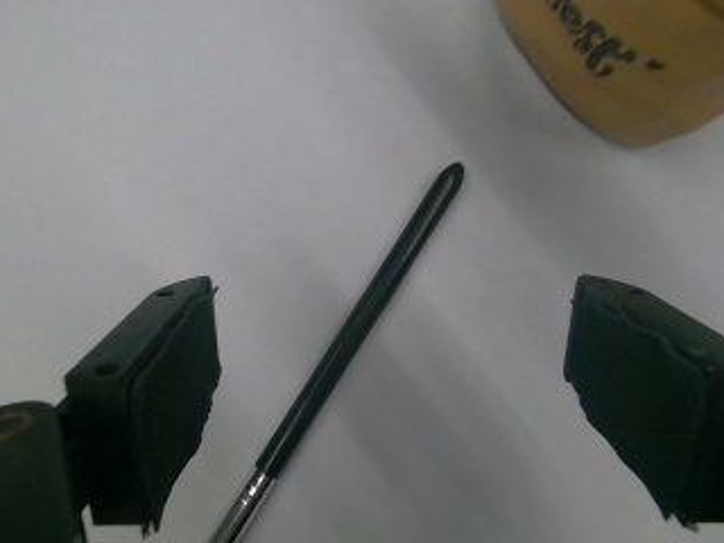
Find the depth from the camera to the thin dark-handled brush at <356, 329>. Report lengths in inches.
~5.5 in
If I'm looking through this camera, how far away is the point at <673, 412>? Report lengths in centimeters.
~7.0 cm
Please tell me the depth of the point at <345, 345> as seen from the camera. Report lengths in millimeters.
~140 mm
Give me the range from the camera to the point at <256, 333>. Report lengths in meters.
~0.143 m
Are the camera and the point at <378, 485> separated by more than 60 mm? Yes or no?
Yes
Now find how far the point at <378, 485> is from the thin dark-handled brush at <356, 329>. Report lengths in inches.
~1.8 in
